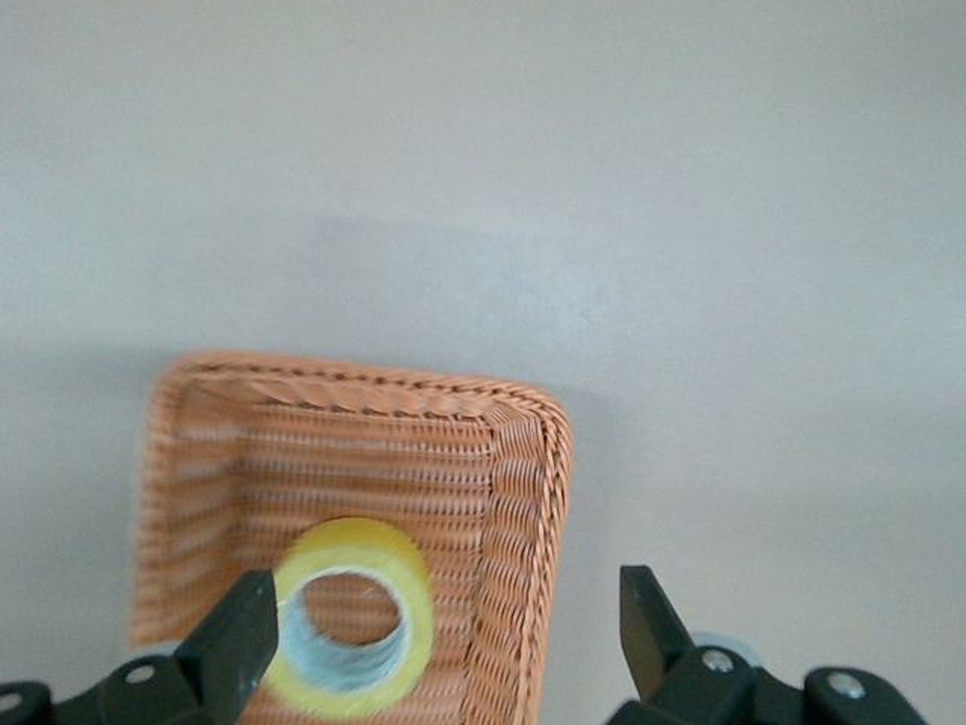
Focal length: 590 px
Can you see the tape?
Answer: Yes.
